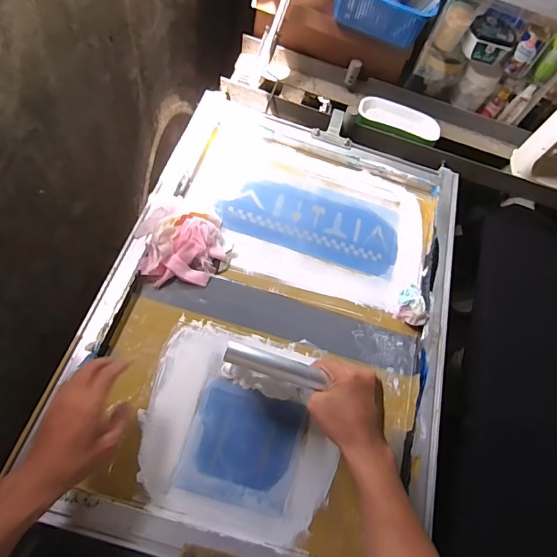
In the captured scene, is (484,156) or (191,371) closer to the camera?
(191,371)

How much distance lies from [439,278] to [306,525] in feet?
1.471

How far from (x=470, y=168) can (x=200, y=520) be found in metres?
0.870

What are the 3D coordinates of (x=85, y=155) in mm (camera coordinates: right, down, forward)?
(-487, -311, 1065)

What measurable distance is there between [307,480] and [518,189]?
0.781 metres

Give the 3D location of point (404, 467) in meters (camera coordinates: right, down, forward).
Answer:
(0.182, 0.271, 0.603)

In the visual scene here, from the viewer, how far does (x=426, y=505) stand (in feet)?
1.889

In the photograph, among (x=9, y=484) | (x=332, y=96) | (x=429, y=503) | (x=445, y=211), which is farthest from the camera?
(x=332, y=96)

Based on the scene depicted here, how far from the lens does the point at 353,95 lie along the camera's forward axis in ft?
3.183

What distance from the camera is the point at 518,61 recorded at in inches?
32.86

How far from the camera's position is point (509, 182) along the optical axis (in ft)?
3.110

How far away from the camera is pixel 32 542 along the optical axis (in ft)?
4.086

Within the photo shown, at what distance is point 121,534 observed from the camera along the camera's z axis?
51.0 centimetres

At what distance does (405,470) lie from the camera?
0.600 m

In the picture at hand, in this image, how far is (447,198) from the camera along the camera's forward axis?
82.8 cm

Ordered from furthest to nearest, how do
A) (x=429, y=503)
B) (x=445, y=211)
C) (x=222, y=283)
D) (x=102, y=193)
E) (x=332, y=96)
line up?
(x=102, y=193)
(x=332, y=96)
(x=445, y=211)
(x=222, y=283)
(x=429, y=503)

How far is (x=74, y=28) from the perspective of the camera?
0.874 metres

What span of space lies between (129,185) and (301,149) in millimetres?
671

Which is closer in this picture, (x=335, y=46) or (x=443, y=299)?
(x=443, y=299)

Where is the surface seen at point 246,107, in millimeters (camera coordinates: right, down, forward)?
(-64, -348, 849)

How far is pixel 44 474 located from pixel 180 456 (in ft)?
0.634

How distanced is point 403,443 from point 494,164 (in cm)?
73.2
